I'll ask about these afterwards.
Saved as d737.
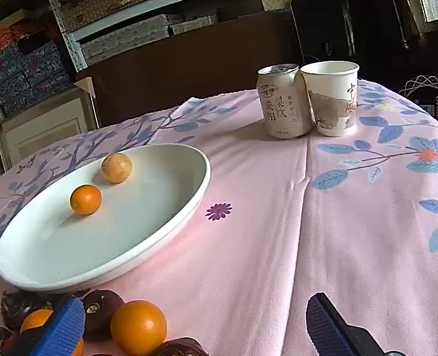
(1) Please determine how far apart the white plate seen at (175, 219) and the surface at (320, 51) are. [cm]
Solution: 96.5 centimetres.
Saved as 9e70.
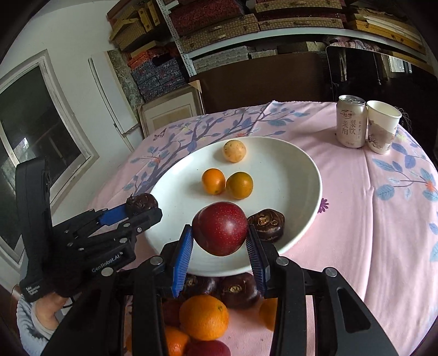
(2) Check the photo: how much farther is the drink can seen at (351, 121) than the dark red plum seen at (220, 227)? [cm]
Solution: 10.1 centimetres.
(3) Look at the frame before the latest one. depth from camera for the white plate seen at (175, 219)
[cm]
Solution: 22.9 centimetres.
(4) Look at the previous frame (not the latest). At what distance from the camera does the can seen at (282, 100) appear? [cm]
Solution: 36.6 centimetres.
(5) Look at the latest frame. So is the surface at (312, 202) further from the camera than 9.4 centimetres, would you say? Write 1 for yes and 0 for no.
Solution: 1
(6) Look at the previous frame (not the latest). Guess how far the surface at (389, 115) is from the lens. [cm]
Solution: 36.1 centimetres.
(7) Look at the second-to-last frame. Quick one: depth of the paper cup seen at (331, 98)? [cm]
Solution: 33.5 centimetres.
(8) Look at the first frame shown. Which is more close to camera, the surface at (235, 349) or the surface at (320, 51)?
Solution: The surface at (235, 349).
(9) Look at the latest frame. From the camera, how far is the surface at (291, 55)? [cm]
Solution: 69.6 centimetres.
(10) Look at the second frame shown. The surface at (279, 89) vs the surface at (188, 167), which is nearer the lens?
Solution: The surface at (188, 167).
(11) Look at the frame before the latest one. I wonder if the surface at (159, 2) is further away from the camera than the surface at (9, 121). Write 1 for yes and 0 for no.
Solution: 0
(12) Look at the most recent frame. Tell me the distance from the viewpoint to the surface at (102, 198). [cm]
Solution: 38.5 centimetres.
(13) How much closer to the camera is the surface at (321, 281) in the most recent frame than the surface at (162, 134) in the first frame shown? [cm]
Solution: 45.0 centimetres.
